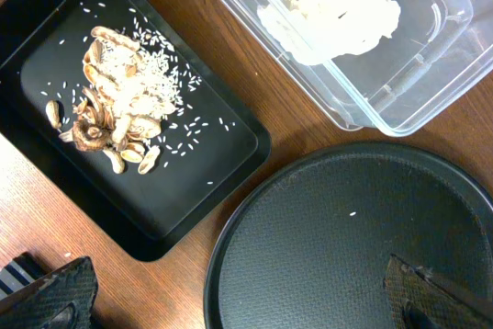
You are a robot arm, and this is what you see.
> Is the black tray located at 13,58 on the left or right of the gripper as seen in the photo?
Left
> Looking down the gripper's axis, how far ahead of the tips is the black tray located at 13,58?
25.9 centimeters
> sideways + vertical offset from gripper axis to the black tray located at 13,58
Left: 24.3 centimeters and up: 3.7 centimeters
